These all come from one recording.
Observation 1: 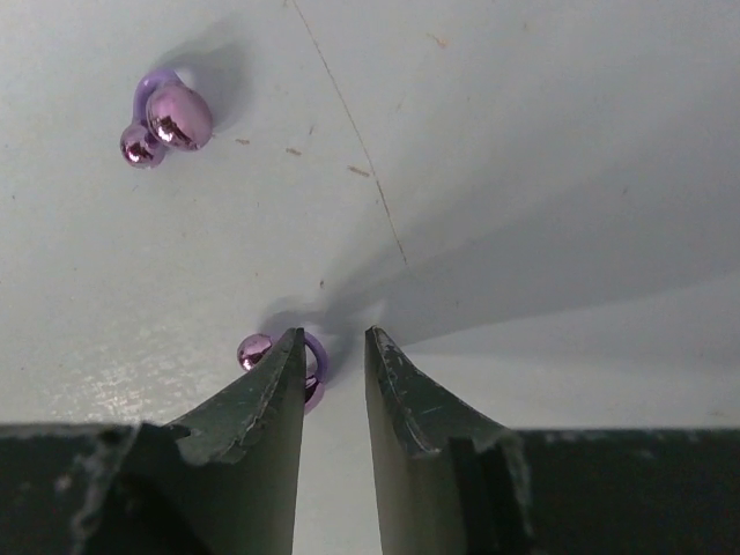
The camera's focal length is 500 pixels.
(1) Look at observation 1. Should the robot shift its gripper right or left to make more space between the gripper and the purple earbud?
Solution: right
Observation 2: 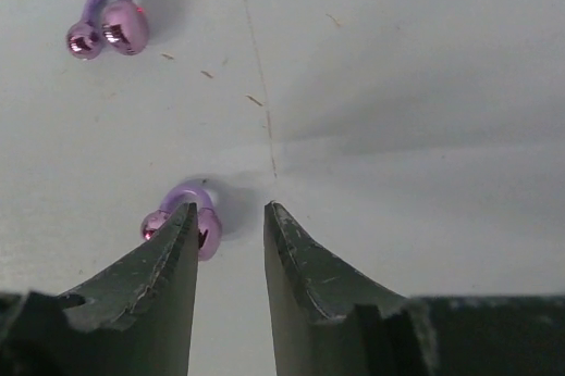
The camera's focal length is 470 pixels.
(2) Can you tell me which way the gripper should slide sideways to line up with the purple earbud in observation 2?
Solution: left
